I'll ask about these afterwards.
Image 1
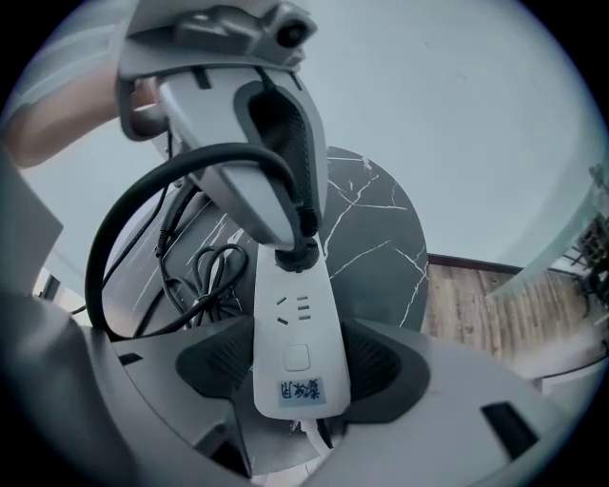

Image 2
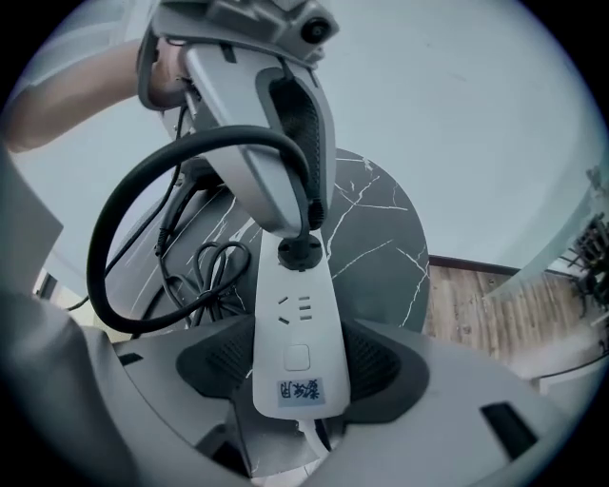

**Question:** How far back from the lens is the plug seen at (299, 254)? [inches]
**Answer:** 4.1in

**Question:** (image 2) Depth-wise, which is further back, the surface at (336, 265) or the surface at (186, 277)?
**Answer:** The surface at (186, 277)

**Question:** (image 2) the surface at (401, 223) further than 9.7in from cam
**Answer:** No

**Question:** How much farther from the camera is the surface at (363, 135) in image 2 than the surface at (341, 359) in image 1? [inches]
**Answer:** 13.0in

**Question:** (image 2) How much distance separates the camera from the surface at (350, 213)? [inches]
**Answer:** 6.4in

